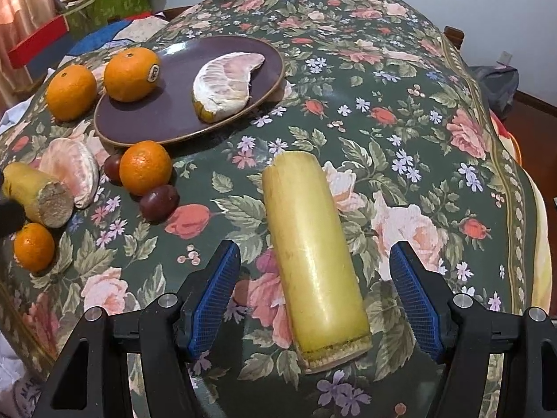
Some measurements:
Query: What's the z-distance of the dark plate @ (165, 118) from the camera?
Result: around 210 mm
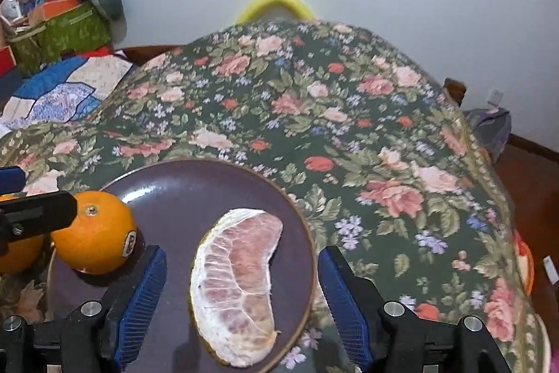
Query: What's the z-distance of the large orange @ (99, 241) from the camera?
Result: around 168 mm
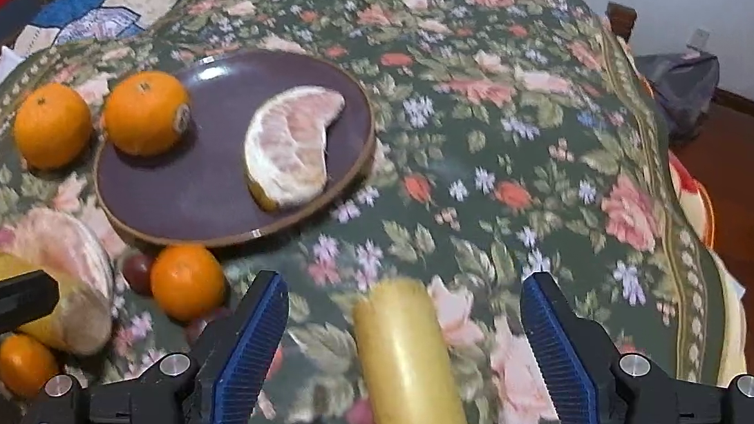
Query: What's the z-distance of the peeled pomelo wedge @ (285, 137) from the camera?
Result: around 246 mm
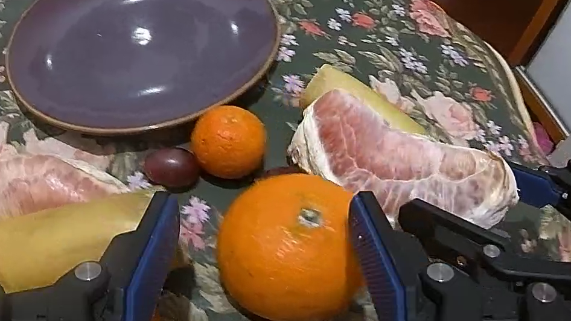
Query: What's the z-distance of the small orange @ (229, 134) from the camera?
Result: around 172 mm
